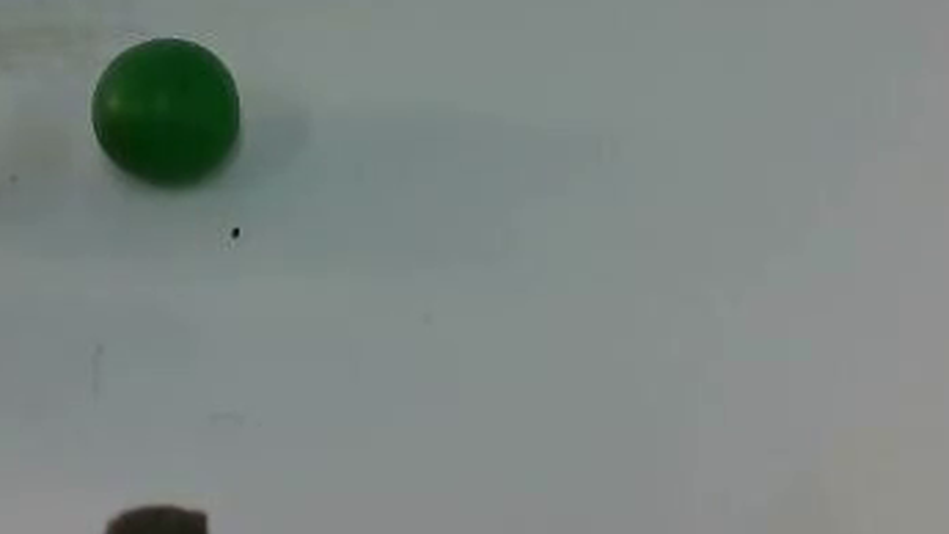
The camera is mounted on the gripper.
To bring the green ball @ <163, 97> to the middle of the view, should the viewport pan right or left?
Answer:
left
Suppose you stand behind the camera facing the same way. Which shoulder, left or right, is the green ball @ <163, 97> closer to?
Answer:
left
